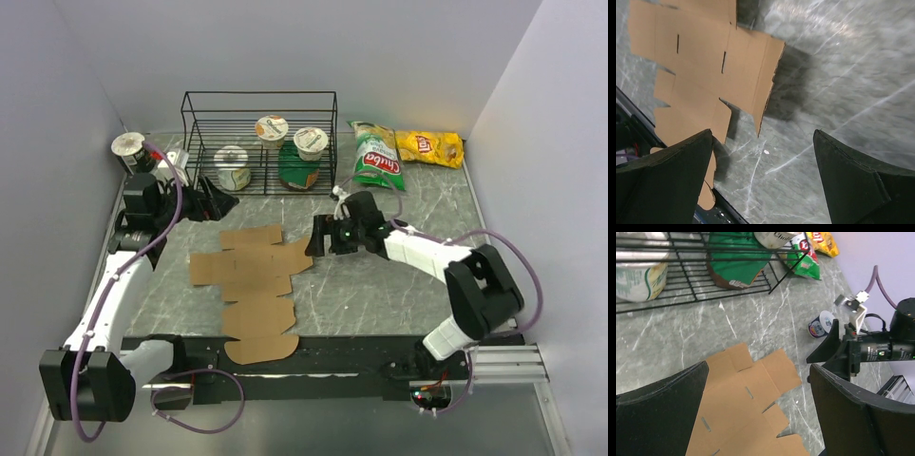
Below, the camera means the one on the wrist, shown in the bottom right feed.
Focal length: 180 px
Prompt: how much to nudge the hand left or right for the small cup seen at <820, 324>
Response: Right: 15.3cm

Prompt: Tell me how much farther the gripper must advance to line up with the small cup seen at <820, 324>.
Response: ~27.9cm

